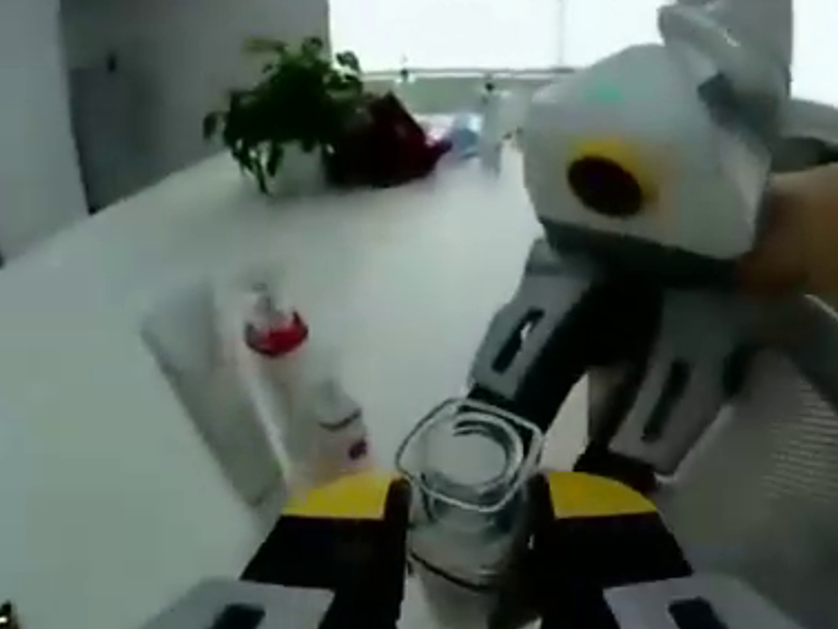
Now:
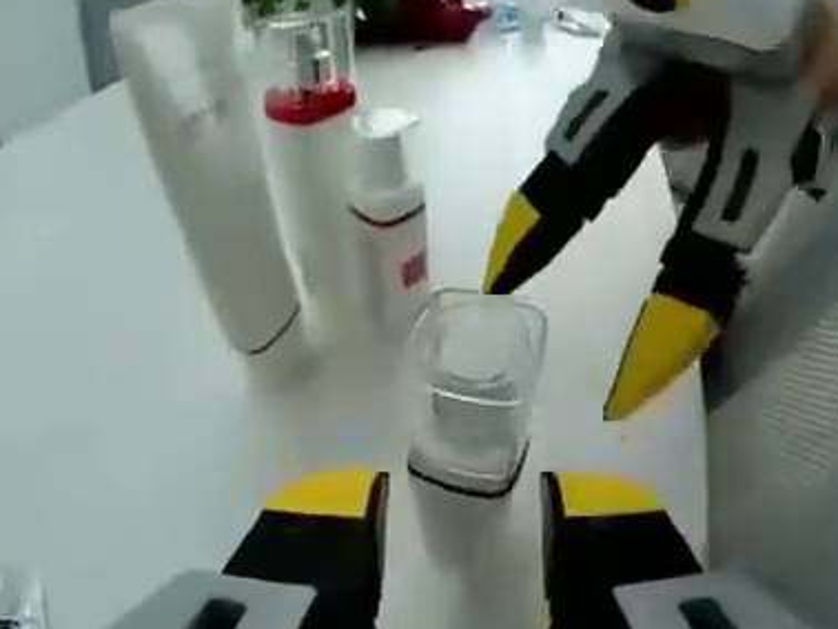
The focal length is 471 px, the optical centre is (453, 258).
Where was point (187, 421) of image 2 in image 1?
[209, 549]
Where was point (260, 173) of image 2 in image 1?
[249, 398]
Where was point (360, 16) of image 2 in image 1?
[330, 151]
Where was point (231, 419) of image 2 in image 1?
[241, 548]
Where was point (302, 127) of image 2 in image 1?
[274, 360]
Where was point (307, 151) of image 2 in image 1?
[279, 375]
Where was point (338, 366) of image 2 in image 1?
hidden
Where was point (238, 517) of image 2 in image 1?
hidden
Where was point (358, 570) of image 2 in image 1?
on the gripper
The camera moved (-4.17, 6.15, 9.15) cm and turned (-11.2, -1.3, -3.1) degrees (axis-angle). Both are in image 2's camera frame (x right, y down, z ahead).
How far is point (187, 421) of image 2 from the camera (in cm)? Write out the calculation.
Same point in image 1: (209, 549)
Lens distortion: too large to triangulate
Depth by eye ≈ 20.3 cm
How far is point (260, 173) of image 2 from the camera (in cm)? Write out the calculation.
Same point in image 1: (249, 398)
Lens distortion: too large to triangulate
Depth by eye ≈ 18.1 cm
